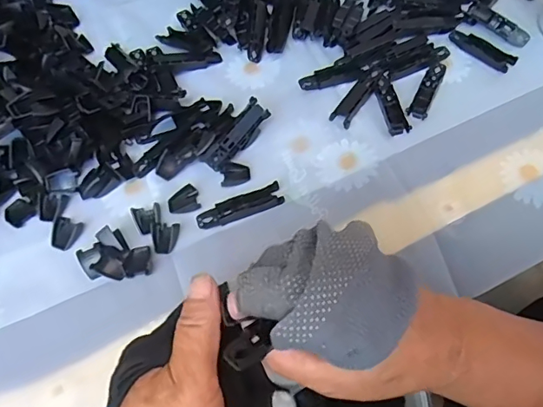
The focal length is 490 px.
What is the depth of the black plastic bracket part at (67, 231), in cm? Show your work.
Edges: (70, 219), (60, 249)
True span ≈ 2.5 cm
Span in the image = √((70 − 60)² + (249 − 219)²) = 32 px
Distance from the camera = focal length × true span / span in the image = 490 × 2.5 / 32 = 38.3 cm
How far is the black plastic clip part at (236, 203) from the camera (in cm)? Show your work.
Edges: (196, 222), (278, 190)
True span ≈ 6.6 cm
Span in the image = √((278 − 196)² + (222 − 190)²) = 88 px
Distance from the camera = focal length × true span / span in the image = 490 × 6.6 / 88 = 36.8 cm
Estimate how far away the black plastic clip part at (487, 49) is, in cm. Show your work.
Edges: (451, 31), (514, 65)
True span ≈ 6.5 cm
Span in the image = √((514 − 451)² + (65 − 31)²) = 72 px
Distance from the camera = focal length × true span / span in the image = 490 × 6.5 / 72 = 44.2 cm
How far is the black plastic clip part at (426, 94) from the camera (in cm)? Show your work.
Edges: (441, 63), (414, 117)
True span ≈ 5.3 cm
Span in the image = √((441 − 414)² + (117 − 63)²) = 60 px
Distance from the camera = focal length × true span / span in the image = 490 × 5.3 / 60 = 43.3 cm
